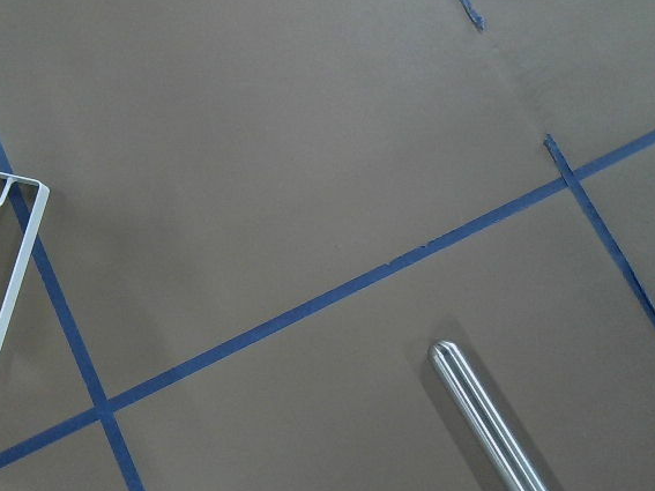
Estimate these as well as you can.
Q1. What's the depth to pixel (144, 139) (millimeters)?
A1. 428 millimeters

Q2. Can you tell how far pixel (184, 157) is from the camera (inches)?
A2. 16.8 inches

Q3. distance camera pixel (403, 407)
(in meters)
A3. 0.395 meters

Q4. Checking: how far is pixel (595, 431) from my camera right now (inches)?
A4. 15.7 inches

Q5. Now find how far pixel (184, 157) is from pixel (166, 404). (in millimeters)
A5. 190 millimeters

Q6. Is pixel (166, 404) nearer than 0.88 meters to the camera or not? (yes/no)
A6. yes

